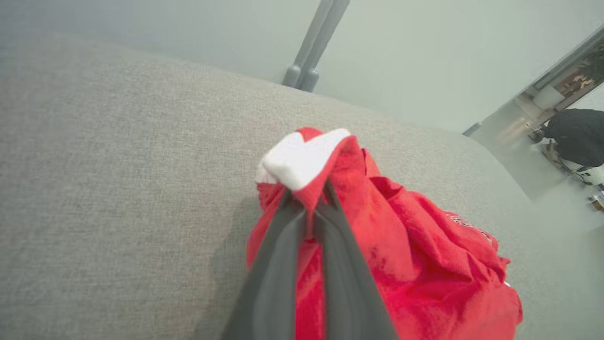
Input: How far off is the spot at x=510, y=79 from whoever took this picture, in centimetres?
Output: 84.3 cm.
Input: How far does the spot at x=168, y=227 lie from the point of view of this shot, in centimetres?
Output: 14.7 cm.
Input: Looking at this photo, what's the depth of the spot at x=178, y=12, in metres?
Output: 0.440 m.
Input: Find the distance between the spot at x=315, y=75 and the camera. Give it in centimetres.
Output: 63.2 cm.
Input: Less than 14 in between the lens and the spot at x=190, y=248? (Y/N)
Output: Y.
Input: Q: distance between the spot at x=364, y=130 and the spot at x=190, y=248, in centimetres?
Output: 26.3 cm.
